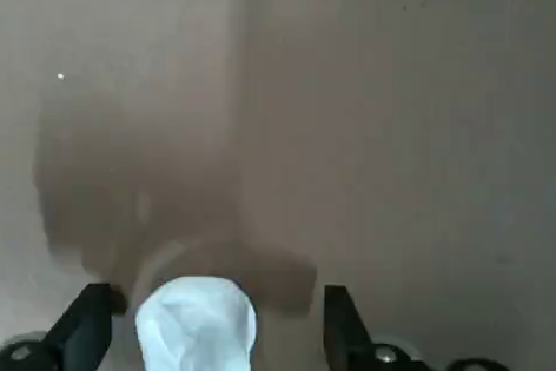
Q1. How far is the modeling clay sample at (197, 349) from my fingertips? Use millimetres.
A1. Something like 18 mm.

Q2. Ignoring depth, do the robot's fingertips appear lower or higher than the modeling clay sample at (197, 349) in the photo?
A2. The robot's fingertips are higher in the photo.

